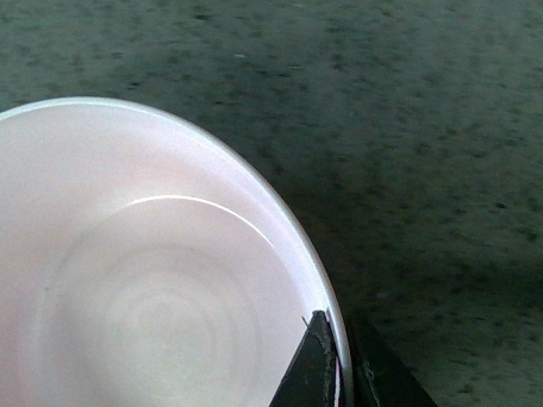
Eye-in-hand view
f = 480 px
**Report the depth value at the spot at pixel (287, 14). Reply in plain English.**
I'd say 6.3 inches.

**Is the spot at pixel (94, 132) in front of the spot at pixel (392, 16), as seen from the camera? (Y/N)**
Y

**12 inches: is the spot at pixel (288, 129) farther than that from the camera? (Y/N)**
N

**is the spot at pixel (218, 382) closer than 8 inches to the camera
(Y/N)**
Y

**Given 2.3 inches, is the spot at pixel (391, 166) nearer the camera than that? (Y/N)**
N

